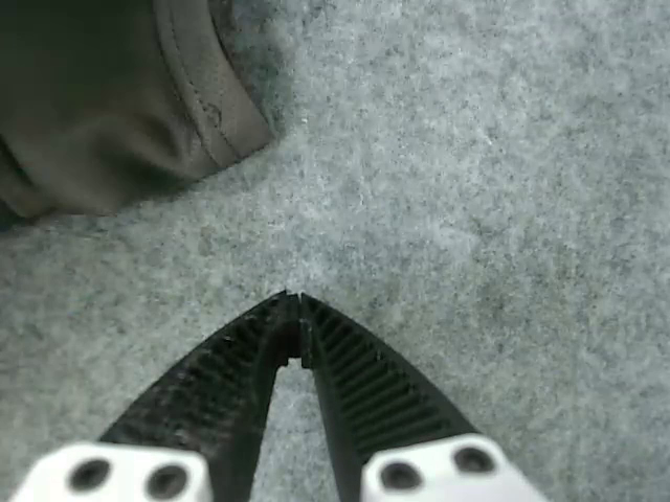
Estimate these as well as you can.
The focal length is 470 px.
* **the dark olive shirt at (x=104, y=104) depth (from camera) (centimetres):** 13.5
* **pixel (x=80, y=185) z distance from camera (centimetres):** 13.7
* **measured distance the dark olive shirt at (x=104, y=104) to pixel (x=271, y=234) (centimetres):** 6.0
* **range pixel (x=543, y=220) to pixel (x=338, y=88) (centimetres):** 7.3
